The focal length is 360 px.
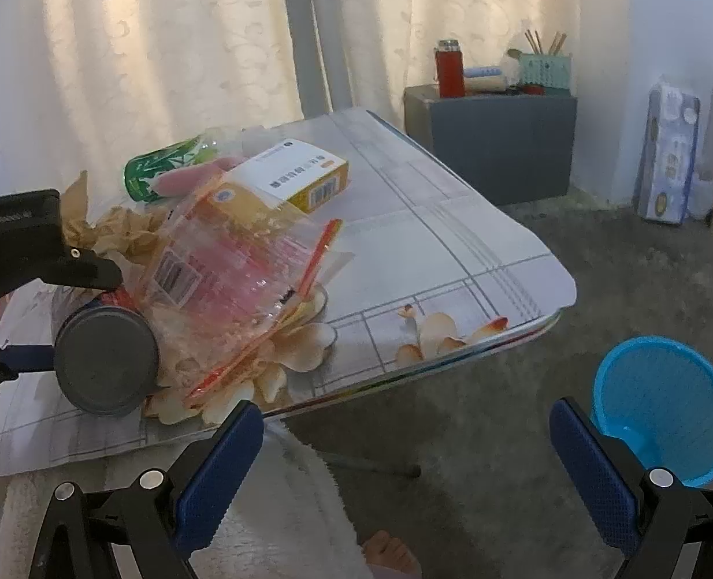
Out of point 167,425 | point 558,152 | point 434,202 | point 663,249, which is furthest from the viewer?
point 558,152

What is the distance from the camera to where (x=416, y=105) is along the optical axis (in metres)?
0.967

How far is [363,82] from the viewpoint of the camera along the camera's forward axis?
0.969m

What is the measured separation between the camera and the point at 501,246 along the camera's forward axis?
0.746 feet

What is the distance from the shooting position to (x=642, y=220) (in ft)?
3.190

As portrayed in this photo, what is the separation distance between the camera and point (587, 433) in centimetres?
7.3

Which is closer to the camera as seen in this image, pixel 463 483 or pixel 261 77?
pixel 463 483

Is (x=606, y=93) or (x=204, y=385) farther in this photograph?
(x=606, y=93)

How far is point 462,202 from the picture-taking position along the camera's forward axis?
27.9cm

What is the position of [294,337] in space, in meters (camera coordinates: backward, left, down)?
(-0.198, 0.035, 0.027)

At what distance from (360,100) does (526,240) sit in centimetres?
96.4

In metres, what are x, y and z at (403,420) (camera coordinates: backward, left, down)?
(-0.650, -0.086, 0.250)

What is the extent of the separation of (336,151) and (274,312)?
0.285m

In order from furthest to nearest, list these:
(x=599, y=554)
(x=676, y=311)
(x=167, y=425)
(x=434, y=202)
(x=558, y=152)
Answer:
(x=558, y=152)
(x=676, y=311)
(x=599, y=554)
(x=434, y=202)
(x=167, y=425)

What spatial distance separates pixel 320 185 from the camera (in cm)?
29.2

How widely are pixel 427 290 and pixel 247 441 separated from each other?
14.3 cm

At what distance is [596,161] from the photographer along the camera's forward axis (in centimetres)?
103.3

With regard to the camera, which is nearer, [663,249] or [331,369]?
[331,369]

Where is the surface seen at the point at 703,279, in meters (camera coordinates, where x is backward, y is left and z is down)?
(-0.716, -1.052, -0.051)

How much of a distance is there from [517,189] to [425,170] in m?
0.911

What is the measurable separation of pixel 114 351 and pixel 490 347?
0.208 meters

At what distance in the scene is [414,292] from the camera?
0.686 ft

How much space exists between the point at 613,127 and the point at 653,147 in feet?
0.518
